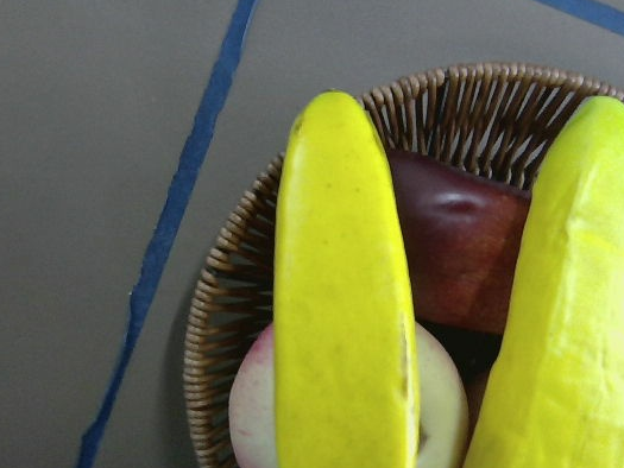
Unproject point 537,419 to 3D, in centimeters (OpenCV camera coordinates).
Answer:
(6.0, 5.0, 15.0)

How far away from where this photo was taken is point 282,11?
0.237 metres

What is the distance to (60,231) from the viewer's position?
0.779 ft

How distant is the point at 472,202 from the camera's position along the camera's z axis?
0.189 metres

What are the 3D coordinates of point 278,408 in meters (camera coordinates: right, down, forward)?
(-0.008, 0.041, 0.131)

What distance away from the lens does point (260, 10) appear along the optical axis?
0.236m

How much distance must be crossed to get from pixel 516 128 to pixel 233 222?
0.390ft

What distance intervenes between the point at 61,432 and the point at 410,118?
0.665ft

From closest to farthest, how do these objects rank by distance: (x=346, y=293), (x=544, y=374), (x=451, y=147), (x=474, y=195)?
(x=346, y=293), (x=544, y=374), (x=474, y=195), (x=451, y=147)

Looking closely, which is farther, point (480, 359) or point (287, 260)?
point (480, 359)

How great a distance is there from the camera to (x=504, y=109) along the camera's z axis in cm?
21.5

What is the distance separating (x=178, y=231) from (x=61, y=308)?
62 mm

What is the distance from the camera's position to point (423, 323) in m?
0.201

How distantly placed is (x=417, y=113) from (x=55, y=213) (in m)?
0.159

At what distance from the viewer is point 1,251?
0.774ft

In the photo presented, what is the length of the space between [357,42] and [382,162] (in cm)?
11.5

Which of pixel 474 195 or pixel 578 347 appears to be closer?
pixel 578 347

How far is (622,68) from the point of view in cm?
25.2

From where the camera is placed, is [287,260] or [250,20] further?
[250,20]

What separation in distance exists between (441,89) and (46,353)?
0.200m

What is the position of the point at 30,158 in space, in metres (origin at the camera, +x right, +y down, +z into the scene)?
(-0.122, -0.033, 0.234)

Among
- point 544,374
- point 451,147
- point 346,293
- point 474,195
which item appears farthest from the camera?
point 451,147

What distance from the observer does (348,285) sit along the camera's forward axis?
127 millimetres
